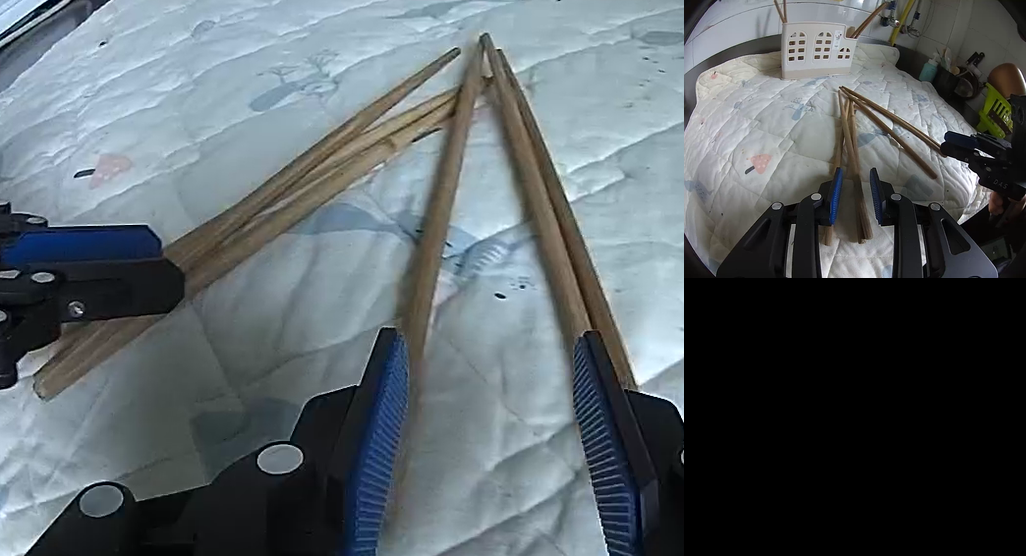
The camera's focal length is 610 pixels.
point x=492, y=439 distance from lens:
153 millimetres
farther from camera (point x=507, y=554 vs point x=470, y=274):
Point x=470, y=274
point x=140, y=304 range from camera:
191 millimetres
